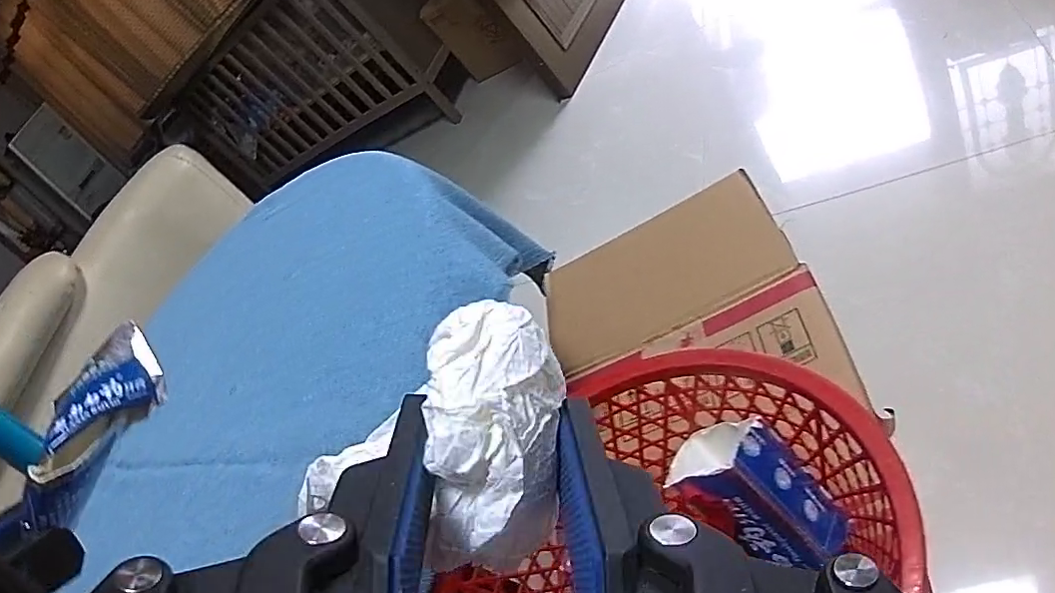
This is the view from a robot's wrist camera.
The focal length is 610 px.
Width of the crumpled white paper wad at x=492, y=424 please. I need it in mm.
Just about 23 millimetres.
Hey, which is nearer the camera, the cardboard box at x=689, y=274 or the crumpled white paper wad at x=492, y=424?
The crumpled white paper wad is closest.
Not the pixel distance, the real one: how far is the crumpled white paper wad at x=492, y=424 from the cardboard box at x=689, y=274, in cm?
Somewhere around 42.2 centimetres.
